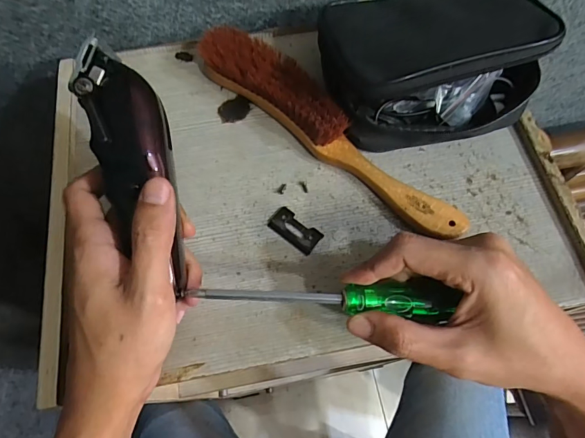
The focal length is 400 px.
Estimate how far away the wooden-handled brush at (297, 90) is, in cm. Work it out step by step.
Edge pixels: (203, 34), (467, 229)
Actual size across the line of sight ≈ 26.7 cm
Size in pixels = √((467 − 203)² + (229 − 34)²) = 328 px
Depth = focal length × actual size ÷ size in pixels = 400 × 26.7 ÷ 328 = 32.6 cm
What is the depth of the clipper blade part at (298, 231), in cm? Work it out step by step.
Edge pixels: (273, 213), (315, 246)
Actual size across the line of sight ≈ 4.2 cm
Size in pixels = √((315 − 273)² + (246 − 213)²) = 53 px
Depth = focal length × actual size ÷ size in pixels = 400 × 4.2 ÷ 53 = 31.7 cm
